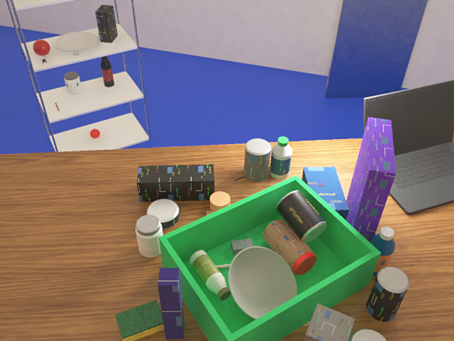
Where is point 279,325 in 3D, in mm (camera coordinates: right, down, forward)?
(109, 320, 956)

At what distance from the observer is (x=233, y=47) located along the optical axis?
360.7 centimetres

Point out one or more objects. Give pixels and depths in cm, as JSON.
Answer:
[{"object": "bottle", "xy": [210, 274], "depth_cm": 107.1}, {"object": "laptop", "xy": [419, 143], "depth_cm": 146.5}]

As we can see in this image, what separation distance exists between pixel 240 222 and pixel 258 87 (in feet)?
7.742

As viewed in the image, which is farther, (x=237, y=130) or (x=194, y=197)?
(x=237, y=130)

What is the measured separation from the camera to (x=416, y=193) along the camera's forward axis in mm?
1327

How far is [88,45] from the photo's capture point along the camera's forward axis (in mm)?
2487

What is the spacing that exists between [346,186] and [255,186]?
269mm

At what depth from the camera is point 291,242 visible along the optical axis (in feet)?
3.645

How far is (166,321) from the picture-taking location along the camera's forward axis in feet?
3.122

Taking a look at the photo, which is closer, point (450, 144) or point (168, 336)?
point (168, 336)

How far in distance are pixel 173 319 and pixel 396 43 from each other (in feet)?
8.834

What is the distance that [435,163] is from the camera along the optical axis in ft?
4.678

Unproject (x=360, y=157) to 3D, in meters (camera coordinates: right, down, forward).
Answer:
(0.332, -0.033, 1.152)

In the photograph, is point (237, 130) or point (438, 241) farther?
point (237, 130)

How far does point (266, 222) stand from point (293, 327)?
31.8 centimetres

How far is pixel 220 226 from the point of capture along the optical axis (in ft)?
3.744

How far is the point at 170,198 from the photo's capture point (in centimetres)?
130.0
